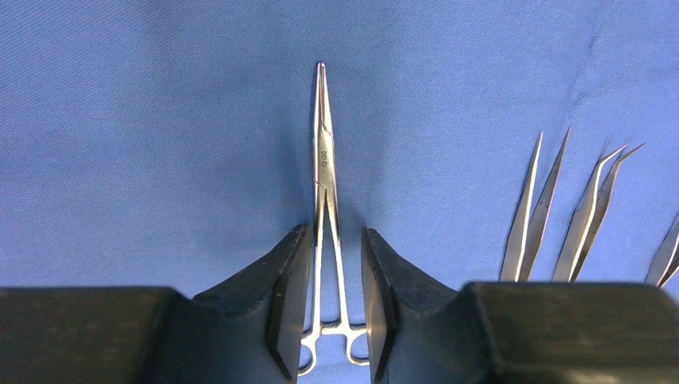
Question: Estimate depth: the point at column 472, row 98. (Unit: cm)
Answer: 13.2cm.

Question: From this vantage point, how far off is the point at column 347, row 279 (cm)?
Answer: 16.2cm.

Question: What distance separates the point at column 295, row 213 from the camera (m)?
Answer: 0.141m.

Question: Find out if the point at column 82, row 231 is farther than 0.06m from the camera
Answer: Yes.

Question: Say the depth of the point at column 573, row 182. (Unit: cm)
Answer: 15.8cm.

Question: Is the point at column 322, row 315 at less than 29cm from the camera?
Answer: Yes.

